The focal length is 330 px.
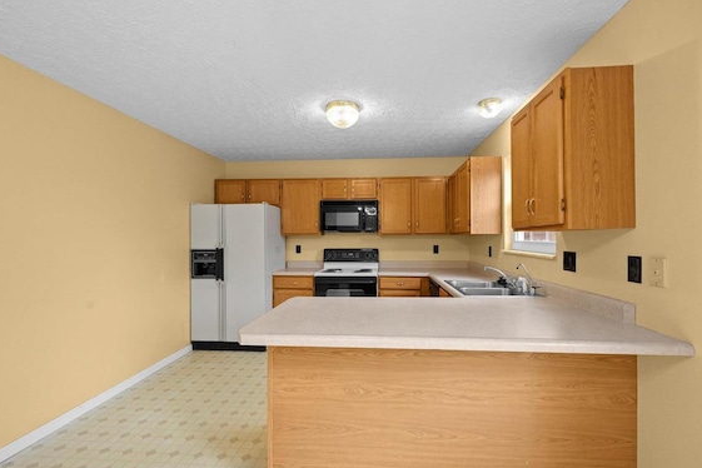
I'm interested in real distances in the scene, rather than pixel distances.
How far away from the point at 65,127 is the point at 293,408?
2.52 meters

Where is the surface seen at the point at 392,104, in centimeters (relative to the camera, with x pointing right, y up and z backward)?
(34, 105, -265)

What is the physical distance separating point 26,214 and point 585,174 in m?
3.14

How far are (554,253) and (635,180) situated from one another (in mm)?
927

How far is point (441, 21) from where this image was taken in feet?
5.30

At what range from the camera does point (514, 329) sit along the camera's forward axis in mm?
1337

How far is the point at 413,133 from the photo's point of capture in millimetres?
3395

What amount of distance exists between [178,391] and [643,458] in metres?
3.12

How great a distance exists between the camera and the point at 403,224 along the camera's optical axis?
14.0 feet

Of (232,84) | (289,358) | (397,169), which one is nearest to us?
(289,358)

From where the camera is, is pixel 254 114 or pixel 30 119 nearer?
pixel 30 119

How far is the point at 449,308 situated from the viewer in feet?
5.76

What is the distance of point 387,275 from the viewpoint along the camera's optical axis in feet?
12.9

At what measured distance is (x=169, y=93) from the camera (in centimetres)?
251

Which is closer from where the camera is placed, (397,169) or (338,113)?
(338,113)

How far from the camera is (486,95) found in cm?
246

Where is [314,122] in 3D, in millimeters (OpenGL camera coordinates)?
(-327, 1041, -3077)

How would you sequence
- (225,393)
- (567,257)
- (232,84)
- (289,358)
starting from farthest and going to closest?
(225,393) → (232,84) → (567,257) → (289,358)

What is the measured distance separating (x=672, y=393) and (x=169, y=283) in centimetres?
392

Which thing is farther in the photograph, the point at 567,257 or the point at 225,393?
the point at 225,393

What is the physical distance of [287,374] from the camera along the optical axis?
1.54m

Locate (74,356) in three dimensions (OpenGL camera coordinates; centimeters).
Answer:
(-199, -88, -246)

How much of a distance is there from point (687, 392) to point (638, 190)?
80 centimetres
